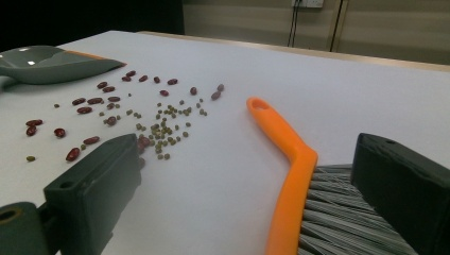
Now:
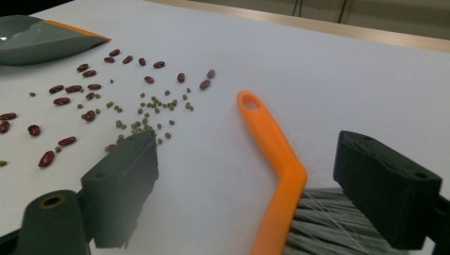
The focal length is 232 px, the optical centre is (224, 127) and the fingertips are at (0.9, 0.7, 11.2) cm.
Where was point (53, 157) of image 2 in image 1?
[79, 153]
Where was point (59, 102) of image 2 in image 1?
[82, 111]
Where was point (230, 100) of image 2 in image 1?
[240, 106]
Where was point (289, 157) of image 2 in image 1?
[299, 143]
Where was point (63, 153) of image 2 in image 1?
[88, 150]
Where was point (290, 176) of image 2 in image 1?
[301, 159]
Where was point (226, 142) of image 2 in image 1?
[239, 138]
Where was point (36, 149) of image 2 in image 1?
[63, 147]
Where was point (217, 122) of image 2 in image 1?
[229, 123]
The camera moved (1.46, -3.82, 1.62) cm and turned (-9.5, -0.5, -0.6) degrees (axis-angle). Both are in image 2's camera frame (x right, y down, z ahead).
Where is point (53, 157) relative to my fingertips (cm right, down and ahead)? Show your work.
In image 1: (79, 153)
Lens distortion: small
Without the rotation = (79, 153) rotated by (9.5, 0.5, 0.6) degrees = (82, 113)
Disparity in y = 113 - 157 = -44 px
Pixels from centre = 113 - 127 = -14 px
Depth = (focal length * move down - pixels from centre * move ahead) / disparity = (232 * (-3.82) - (-14) * 1.62) / (-44) = (-886.24 - (-22.68)) / (-44) = -863.56 / (-44) = 19.6 cm
Right of the camera: about -14.7 cm
Down from the camera: about 2.6 cm
From the fingertips = (right, down, depth) - fingertips = (-14.7, 2.6, 19.6) - (0.9, 0.7, 11.2) = (-15.6, 1.9, 8.4) cm
Between the fingers? no
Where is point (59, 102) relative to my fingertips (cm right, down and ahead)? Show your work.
In image 1: (82, 111)
Lens distortion: small
Without the rotation = (82, 111) rotated by (9.5, 0.5, 0.6) degrees = (81, 70)
Disparity in y = 70 - 102 = -32 px
Pixels from centre = 70 - 127 = -57 px
Depth = (focal length * move down - pixels from centre * move ahead) / disparity = (232 * (-3.82) - (-57) * 1.62) / (-32) = (-886.24 - (-92.34)) / (-32) = -793.9 / (-32) = 24.8 cm
Right of the camera: about -17.8 cm
Down from the camera: about -2.7 cm
From the fingertips = (right, down, depth) - fingertips = (-17.8, -2.7, 24.8) - (0.9, 0.7, 11.2) = (-18.7, -3.4, 13.6) cm
Between the fingers? no
